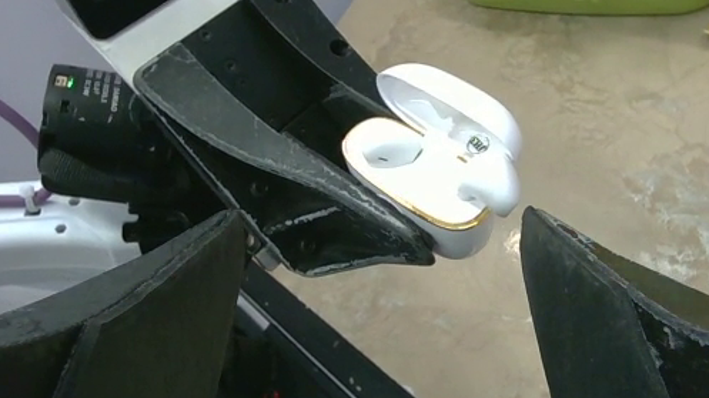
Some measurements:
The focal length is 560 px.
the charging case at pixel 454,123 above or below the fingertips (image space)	above
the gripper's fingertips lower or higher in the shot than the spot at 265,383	higher
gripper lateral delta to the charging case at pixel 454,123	right by 22 millimeters
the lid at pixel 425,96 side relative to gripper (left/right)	right
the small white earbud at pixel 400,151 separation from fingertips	29 millimeters
